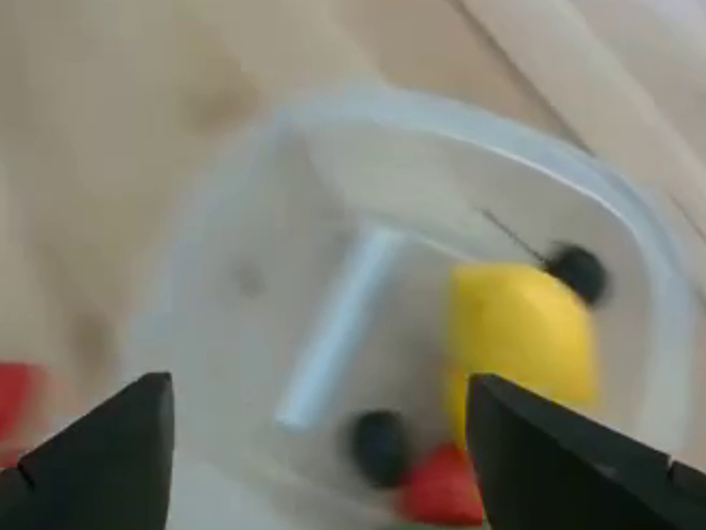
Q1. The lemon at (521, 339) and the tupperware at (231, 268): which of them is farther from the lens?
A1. the tupperware

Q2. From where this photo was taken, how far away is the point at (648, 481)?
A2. about 7.4 centimeters

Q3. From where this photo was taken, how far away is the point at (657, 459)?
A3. about 8.0 centimeters

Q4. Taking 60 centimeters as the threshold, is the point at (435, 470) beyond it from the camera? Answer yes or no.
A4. no

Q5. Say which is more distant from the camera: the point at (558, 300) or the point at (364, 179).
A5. the point at (364, 179)

